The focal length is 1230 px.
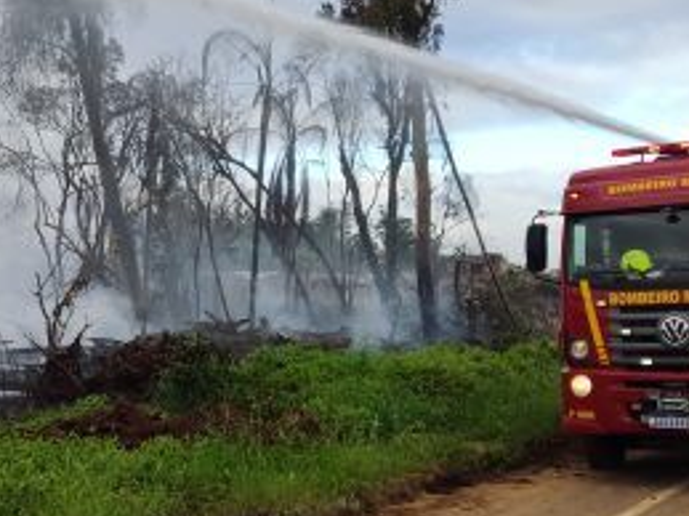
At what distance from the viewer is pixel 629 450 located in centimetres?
1267

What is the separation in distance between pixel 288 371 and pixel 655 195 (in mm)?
6207

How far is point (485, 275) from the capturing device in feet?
88.6

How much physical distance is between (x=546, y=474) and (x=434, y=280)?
50.3 ft

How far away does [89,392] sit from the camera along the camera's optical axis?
1523cm

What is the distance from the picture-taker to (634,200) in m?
10.9

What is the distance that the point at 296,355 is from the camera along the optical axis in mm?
17092

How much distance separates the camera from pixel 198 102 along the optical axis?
2332 centimetres

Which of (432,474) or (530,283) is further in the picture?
(530,283)

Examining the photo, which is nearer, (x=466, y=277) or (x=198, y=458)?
(x=198, y=458)

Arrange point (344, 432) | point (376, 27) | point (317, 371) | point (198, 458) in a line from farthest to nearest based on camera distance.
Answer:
point (376, 27)
point (317, 371)
point (344, 432)
point (198, 458)

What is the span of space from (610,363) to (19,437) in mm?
5343

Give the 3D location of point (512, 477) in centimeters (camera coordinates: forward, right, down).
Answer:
(1151, 154, 203)

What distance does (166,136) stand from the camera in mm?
23884

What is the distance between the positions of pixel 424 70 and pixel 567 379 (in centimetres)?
581

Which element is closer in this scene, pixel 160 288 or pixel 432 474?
pixel 432 474

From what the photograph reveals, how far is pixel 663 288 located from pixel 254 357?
296 inches

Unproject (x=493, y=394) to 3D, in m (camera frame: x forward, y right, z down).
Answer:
(15.00, 1.79, 1.65)

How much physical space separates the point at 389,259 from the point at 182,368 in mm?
12751

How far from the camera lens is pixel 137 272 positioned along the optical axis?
2424 cm

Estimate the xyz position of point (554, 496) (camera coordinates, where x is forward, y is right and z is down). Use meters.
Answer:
(10.33, 1.73, 1.97)

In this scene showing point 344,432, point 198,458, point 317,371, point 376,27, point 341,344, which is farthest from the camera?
point 376,27

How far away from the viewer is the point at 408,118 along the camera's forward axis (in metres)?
24.1
